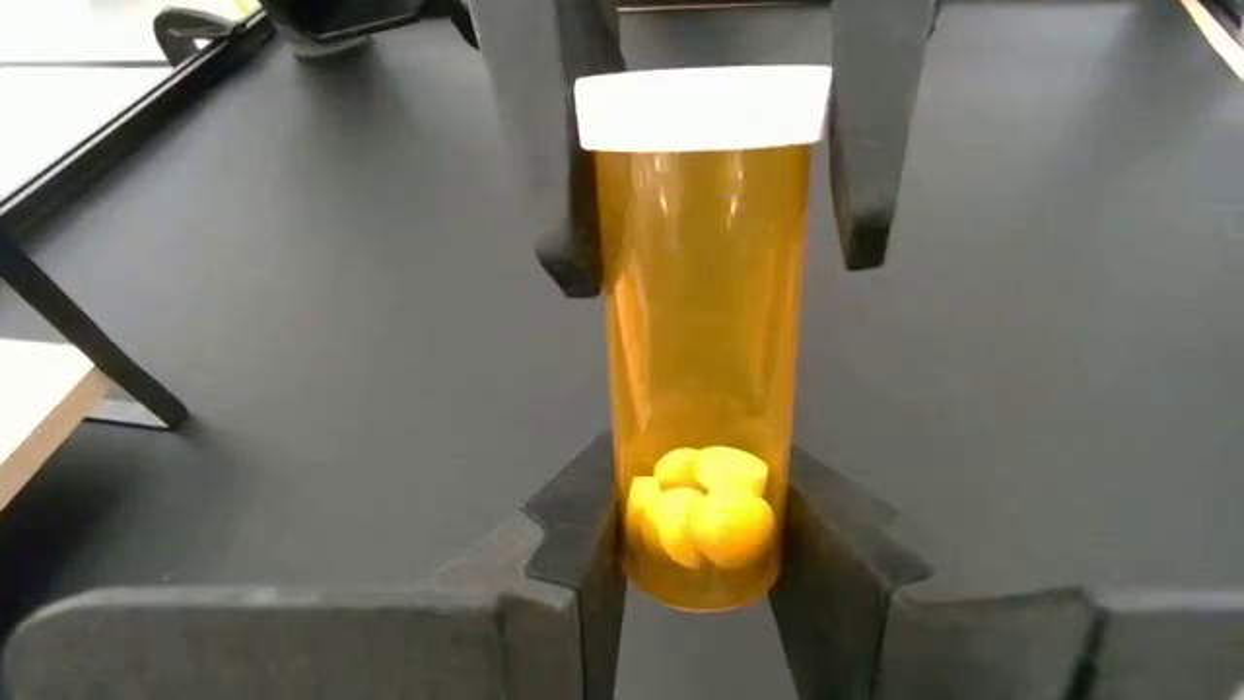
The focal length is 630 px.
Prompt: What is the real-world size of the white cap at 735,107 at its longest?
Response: End to end, the white cap at 735,107 spans about 2.6 cm.

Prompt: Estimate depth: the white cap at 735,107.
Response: The white cap at 735,107 sits 6.1 cm from the camera.

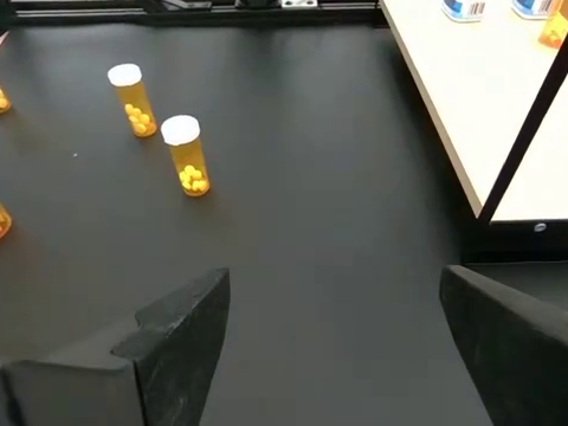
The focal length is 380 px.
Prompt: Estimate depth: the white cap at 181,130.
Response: The white cap at 181,130 sits 27.5 cm from the camera.

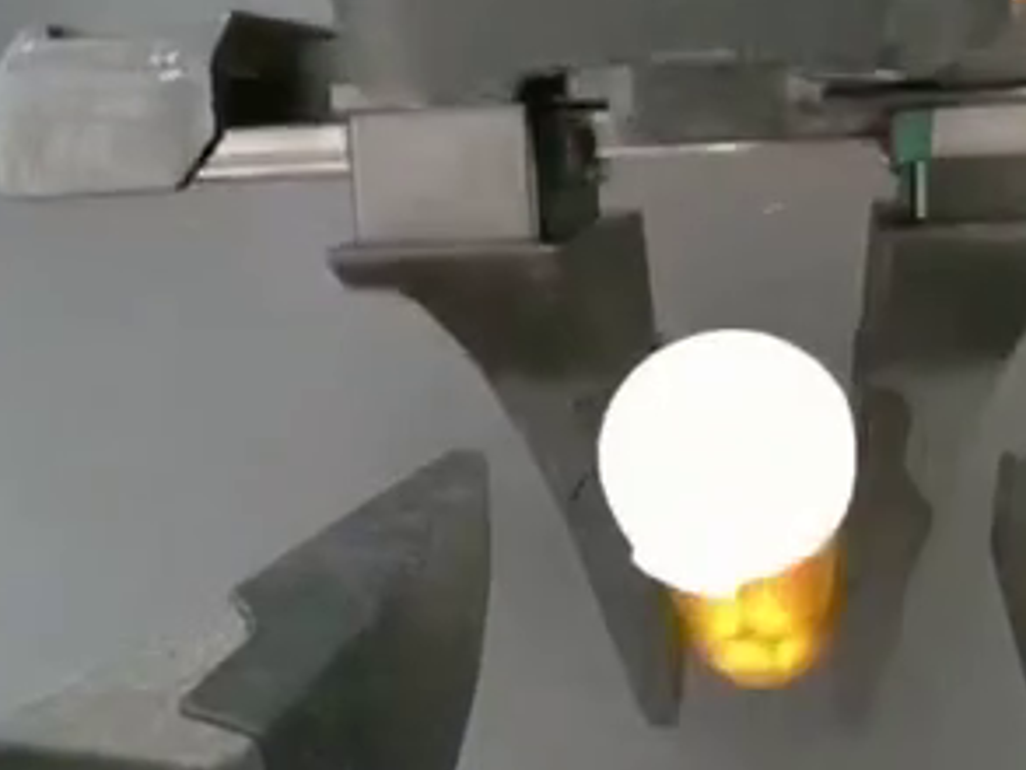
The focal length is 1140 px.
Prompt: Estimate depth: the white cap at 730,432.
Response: The white cap at 730,432 sits 11.7 cm from the camera.

